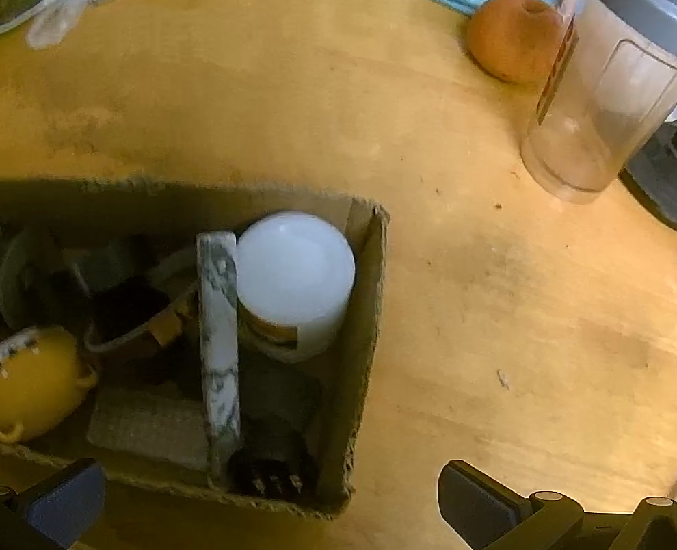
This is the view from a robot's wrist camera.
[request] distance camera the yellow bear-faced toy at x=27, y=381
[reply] About 20.4 cm
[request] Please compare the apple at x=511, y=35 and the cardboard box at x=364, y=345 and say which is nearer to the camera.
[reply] The cardboard box
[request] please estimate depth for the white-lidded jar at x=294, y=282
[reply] About 22.2 cm
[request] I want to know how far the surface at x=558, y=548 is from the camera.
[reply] About 7.3 cm
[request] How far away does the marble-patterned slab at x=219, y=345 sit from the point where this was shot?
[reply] About 21.3 cm
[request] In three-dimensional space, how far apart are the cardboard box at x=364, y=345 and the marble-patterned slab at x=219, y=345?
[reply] About 6.2 cm
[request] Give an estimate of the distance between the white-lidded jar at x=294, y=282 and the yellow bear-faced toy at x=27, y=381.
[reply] About 13.4 cm
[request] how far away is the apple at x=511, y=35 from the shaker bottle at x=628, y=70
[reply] About 13.9 cm
